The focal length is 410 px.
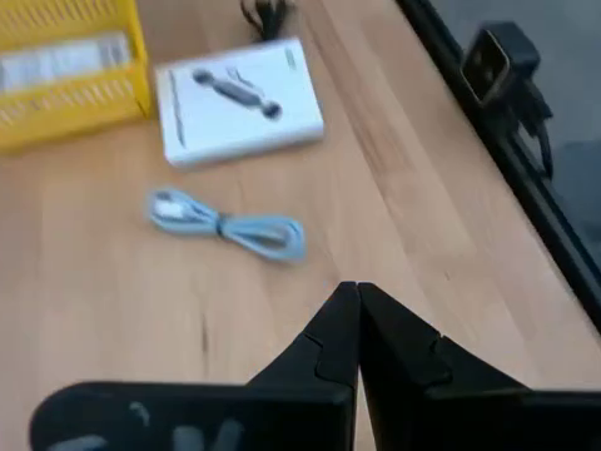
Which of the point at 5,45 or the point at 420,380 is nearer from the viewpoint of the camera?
the point at 420,380

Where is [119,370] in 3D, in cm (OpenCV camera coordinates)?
(-10.5, 8.4, 23.4)

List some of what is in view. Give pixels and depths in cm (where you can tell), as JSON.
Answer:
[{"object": "blue-grey cable", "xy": [226, 226]}, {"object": "white printed box", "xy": [237, 97], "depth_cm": 30.7}]

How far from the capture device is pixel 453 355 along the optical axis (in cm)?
6.5

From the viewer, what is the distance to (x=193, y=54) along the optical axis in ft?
1.19

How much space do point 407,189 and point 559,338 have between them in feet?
0.44

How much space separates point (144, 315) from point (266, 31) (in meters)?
0.26

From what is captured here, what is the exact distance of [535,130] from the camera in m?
0.28

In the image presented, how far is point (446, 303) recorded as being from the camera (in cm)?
25.4

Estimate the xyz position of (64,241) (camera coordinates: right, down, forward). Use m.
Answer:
(-0.160, 0.011, 0.275)

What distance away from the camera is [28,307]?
0.828 ft

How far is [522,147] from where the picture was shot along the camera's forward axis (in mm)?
307

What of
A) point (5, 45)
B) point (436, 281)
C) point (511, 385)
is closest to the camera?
point (511, 385)

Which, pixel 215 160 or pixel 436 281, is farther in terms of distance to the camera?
pixel 215 160

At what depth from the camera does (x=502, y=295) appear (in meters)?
0.26

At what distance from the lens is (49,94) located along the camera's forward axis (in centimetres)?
27.6

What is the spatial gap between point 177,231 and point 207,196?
35 mm

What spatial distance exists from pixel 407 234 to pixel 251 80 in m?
0.17
